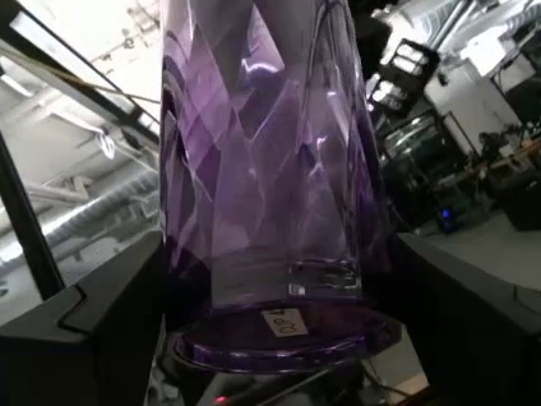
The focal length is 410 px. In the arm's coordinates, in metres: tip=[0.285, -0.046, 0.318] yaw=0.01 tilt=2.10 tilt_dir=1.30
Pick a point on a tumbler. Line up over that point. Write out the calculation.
Tumbler: at (272, 150)
Going straight down, the gripper lands at: (334, 341)
Gap right in the image ≈ 0.005 m, after correcting for the viewing angle (in raw pixels, the point is left of the landing spot)
Gap up in the image ≈ -0.022 m, after correcting for the viewing angle (in raw pixels, the point is above the landing spot)
Image right, in the arm's axes = (cos(yaw), sin(yaw)) = (cos(0.01), sin(0.01)) = (1.000, 0.010)
Image up, in the arm's axes = (-sin(yaw), cos(yaw)) = (-0.010, 1.000)
Move = gap right * image right + gap up * image up = 0.005 * (1.000, 0.010) + (-0.022) * (-0.010, 1.000) = (0.005, -0.022) m
Goal = tip + move = (0.285, -0.046) + (0.005, -0.022) = (0.290, -0.068) m
Length of the move = sqrt(0.005^2 + (-0.022)^2) = 0.023 m
Already lined up (within 0.02 m)? 0.023 >= 0.02, so no
